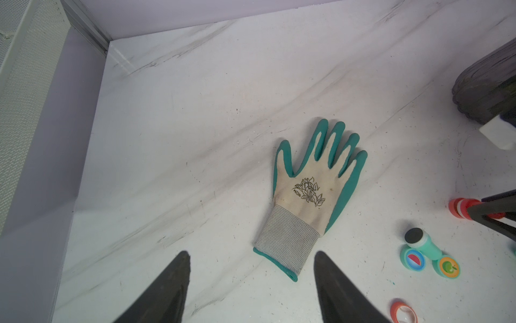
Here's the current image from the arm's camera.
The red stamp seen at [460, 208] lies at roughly 24.4 centimetres from the camera.
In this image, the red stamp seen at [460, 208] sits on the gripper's right.
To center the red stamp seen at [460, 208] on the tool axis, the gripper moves 27.9 centimetres right and 7.7 centimetres down.
